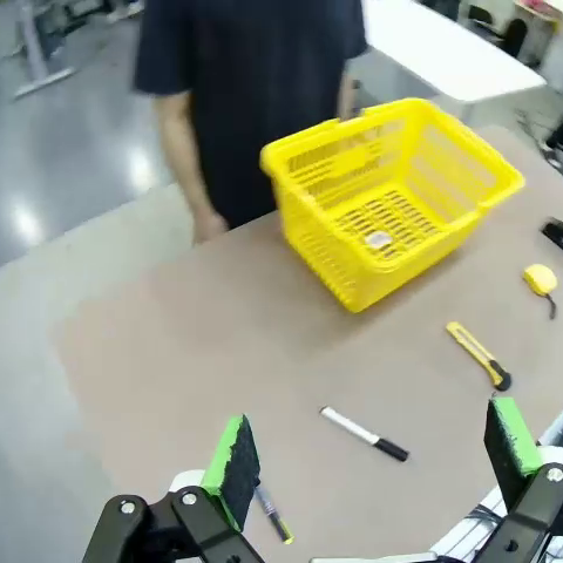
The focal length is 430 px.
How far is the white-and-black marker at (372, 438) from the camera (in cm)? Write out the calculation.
Real span ≈ 13.9 cm
Endpoints: (321, 408), (406, 458)
Apparent span = √((406 - 321)² + (458 - 408)²) = 99 px
Distance from the camera = focal length × real span / apparent span = 430 × 13.9 / 99 = 60.4 cm
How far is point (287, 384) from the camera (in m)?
0.593
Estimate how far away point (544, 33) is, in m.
2.754
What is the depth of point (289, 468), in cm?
52.9
